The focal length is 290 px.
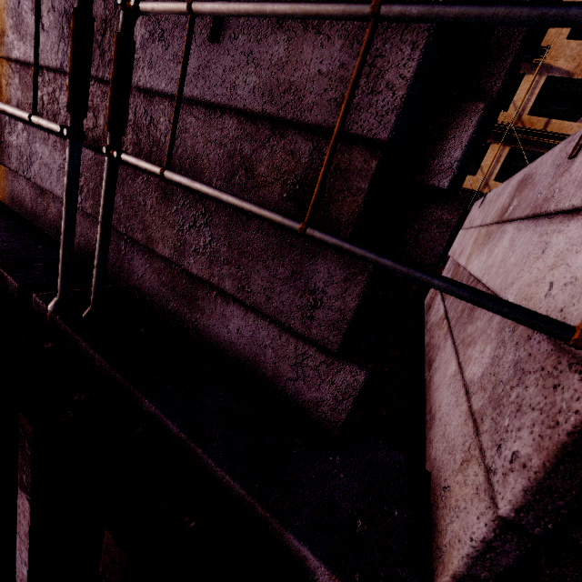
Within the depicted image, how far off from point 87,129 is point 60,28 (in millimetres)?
618

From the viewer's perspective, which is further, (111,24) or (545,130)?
(545,130)

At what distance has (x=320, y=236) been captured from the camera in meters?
0.77

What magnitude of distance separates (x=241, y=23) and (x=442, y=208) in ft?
3.93

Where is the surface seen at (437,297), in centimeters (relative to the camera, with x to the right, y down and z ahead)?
(163, 8, 324)

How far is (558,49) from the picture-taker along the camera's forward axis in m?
17.0

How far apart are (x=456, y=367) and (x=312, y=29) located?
62.2 inches

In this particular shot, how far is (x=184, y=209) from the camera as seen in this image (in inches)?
55.4

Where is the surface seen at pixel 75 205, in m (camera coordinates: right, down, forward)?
(-0.93, -0.37, 1.26)

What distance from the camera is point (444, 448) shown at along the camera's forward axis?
1.16m

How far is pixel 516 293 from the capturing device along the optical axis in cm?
117

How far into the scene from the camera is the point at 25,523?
1.06 metres

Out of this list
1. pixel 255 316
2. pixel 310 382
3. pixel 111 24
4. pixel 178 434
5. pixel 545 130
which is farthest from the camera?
pixel 545 130

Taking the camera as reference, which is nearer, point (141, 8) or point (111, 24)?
point (141, 8)

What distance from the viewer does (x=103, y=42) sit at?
1.58 meters

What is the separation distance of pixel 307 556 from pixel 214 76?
173 centimetres

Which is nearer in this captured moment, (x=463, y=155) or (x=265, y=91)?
(x=265, y=91)

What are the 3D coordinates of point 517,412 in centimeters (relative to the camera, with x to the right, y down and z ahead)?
(61, 33, 78)

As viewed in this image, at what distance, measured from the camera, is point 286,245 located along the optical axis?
3.80ft

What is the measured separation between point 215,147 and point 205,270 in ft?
1.83

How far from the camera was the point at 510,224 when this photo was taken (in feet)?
5.63

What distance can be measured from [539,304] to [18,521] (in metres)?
2.01

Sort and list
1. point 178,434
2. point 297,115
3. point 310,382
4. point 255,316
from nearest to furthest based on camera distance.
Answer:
point 178,434 < point 297,115 < point 310,382 < point 255,316
